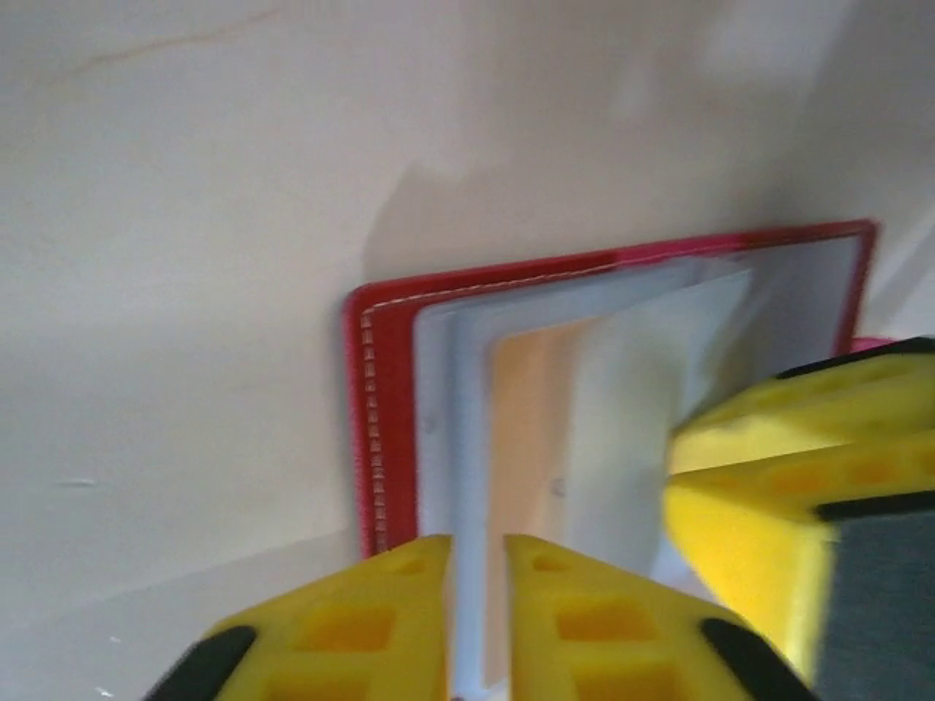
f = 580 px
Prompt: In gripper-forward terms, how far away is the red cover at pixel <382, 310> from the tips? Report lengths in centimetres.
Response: The remaining forward travel before the fingers are even with the red cover at pixel <382, 310> is 2.0 cm.

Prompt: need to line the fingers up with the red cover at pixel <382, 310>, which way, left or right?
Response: To grasp the red cover at pixel <382, 310>, the jaws have to slide left.

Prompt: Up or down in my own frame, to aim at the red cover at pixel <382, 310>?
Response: From the wrist cam's viewpoint, getting the tool on the red cover at pixel <382, 310> means going up.

